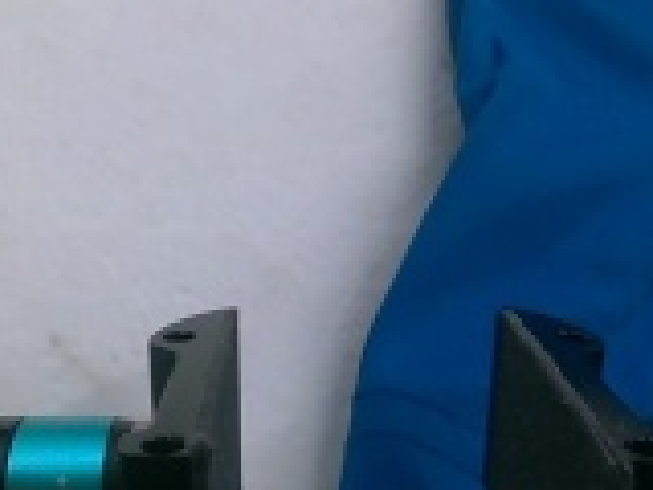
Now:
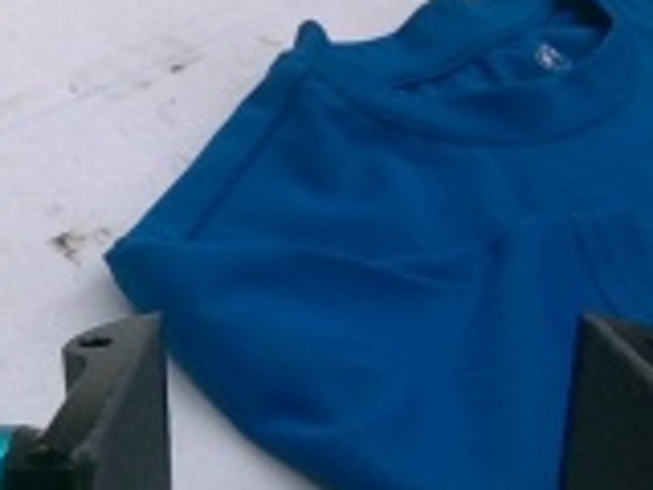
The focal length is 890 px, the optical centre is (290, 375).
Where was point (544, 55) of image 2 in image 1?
out of view
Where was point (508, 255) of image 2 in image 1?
out of view
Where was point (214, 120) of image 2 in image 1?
out of view
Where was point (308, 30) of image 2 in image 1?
out of view
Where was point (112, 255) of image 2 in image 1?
out of view
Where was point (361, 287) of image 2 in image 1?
out of view
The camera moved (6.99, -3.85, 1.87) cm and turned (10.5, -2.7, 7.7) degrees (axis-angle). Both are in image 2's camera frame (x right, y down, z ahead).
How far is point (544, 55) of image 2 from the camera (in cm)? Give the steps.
Match in image 1: out of view, so can't triangulate
Depth ≈ 26.1 cm
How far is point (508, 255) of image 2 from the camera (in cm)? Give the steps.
Match in image 1: out of view, so can't triangulate
Depth ≈ 20.4 cm
